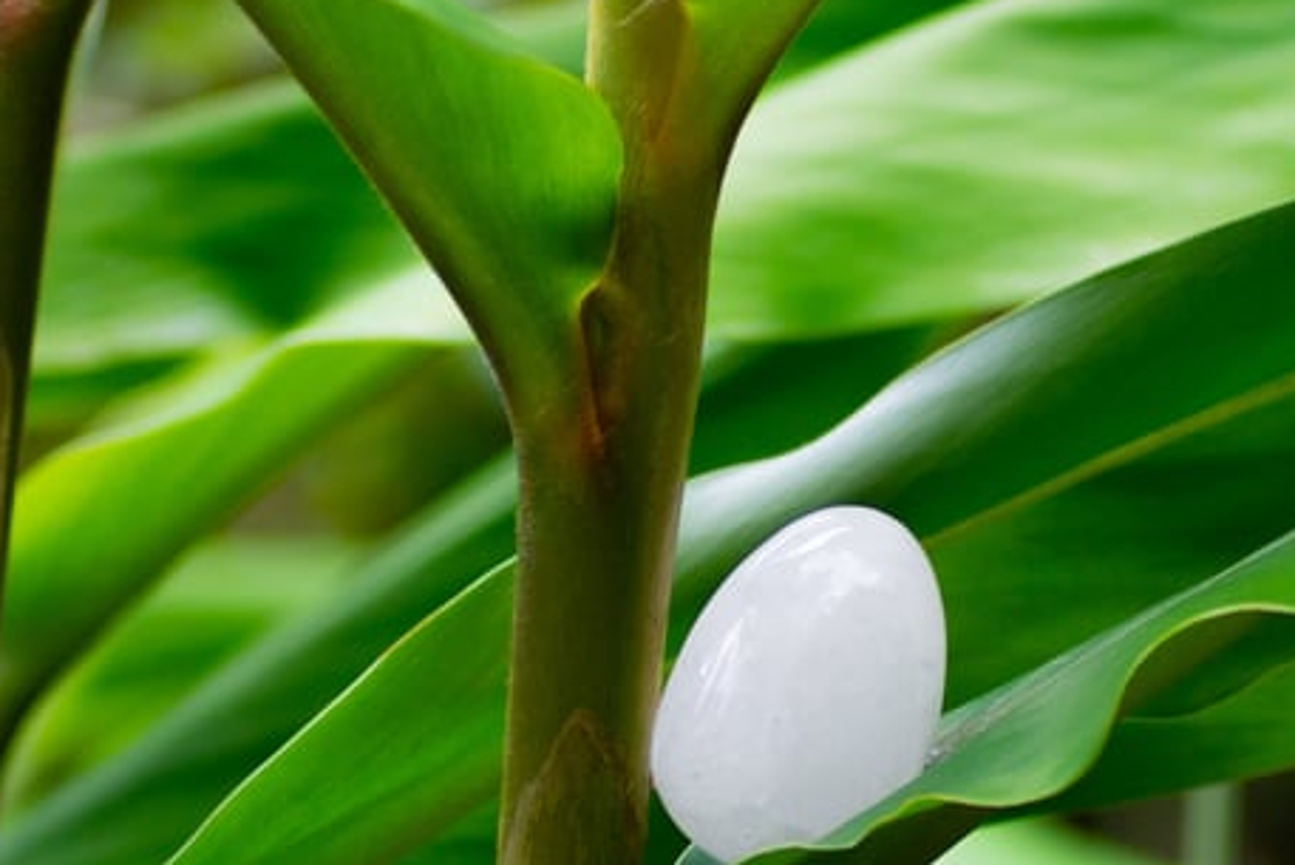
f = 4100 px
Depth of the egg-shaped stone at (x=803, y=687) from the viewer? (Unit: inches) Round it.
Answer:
Around 18 in
